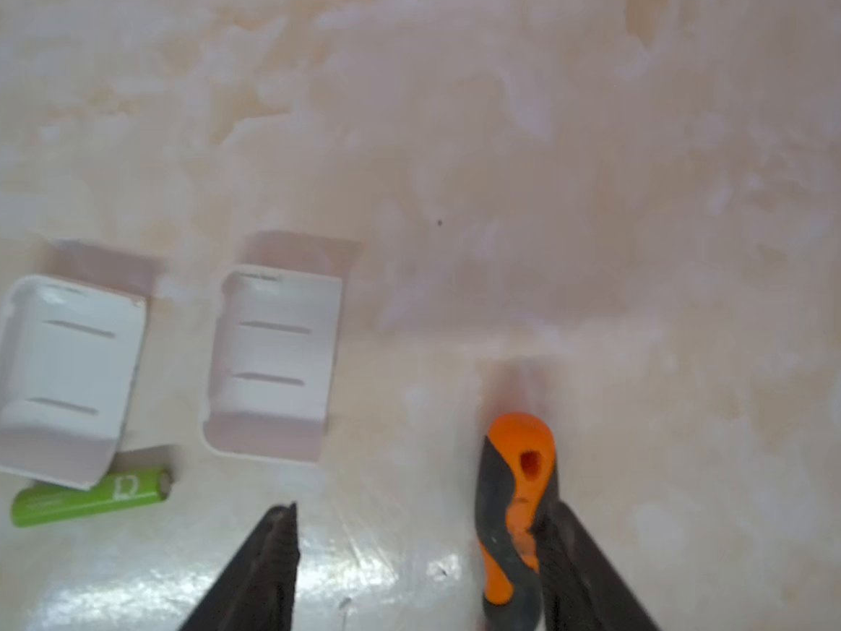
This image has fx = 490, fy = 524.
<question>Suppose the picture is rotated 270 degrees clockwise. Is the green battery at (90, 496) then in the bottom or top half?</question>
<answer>bottom</answer>
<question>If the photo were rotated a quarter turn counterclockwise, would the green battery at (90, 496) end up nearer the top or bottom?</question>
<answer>bottom</answer>
